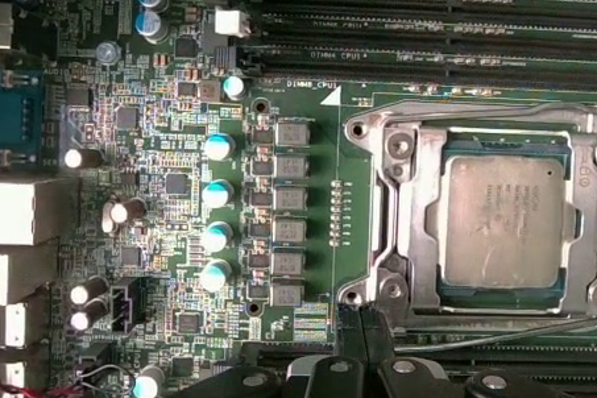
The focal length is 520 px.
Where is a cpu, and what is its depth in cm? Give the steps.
Pixel: (504, 226)
Endpoints: (502, 156), (502, 287)
Size in pixels = 287 - 156 = 131 px
True size ≈ 4.3 cm
Distance from the camera = focal length × true size / size in pixels = 520 × 4.3 / 131 = 17.1 cm
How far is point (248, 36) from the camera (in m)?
0.16
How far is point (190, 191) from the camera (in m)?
0.17
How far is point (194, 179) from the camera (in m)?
0.17
